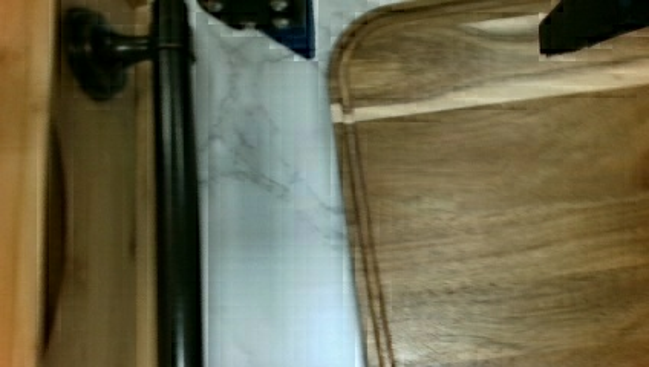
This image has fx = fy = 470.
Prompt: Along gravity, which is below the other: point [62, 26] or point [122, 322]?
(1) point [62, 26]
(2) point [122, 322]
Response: (2) point [122, 322]

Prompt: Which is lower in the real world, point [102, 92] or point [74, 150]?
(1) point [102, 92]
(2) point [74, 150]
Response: (1) point [102, 92]

